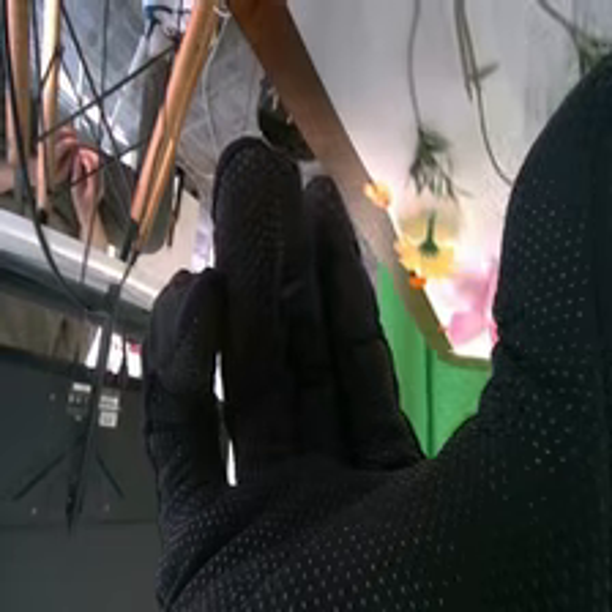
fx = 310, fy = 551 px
Query: Camera-to-yellow flower at (x=427, y=258) range?
[1] 34 centimeters [2] 56 centimeters [3] 20 centimeters
Result: [3] 20 centimeters
Query: what is distance of the spot at (x=501, y=116) to the camera
[1] 13 centimeters [2] 8 centimeters
Result: [1] 13 centimeters
Query: Judge whether the spot at (x=446, y=413) lies more than 90 centimeters away from the camera.
[1] Yes [2] No
Result: [1] Yes
